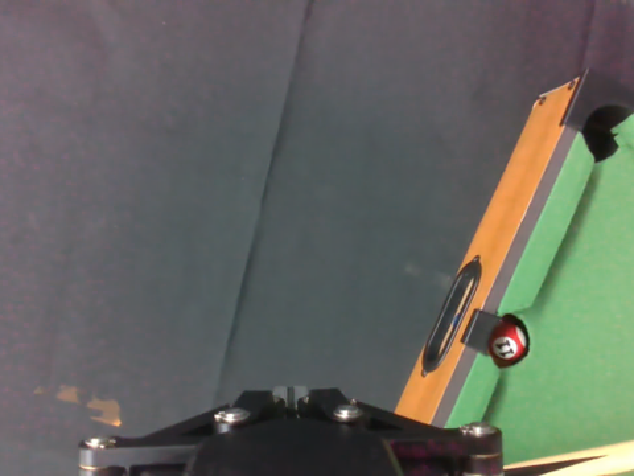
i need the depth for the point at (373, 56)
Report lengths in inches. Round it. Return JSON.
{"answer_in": 17}
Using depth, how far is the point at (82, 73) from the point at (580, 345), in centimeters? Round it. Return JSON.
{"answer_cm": 38}
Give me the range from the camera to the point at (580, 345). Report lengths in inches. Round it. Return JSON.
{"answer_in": 15}
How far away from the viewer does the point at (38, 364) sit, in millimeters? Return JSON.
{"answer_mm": 408}
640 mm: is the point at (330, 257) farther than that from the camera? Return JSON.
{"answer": false}
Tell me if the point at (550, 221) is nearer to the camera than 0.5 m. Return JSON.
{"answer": true}
